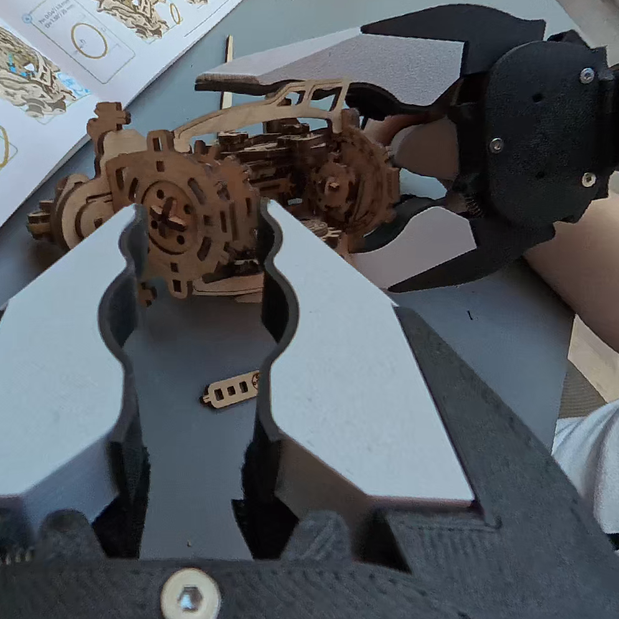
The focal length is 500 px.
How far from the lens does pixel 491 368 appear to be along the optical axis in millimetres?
322

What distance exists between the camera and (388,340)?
0.092 m

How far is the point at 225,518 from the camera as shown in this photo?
0.191 meters

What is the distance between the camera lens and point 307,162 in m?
0.181

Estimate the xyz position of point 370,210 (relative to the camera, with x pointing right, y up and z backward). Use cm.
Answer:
(2.0, 3.8, -18.7)

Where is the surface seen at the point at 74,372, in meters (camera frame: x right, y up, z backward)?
(-0.038, -0.010, -0.076)

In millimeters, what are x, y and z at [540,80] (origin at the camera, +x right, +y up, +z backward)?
(86, 90, -206)

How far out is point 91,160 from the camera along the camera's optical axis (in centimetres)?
19.5

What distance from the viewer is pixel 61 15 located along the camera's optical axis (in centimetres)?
19.6

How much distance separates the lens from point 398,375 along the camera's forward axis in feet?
0.282

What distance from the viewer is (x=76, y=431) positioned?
6.9 centimetres

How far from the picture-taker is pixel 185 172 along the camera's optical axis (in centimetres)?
13.9
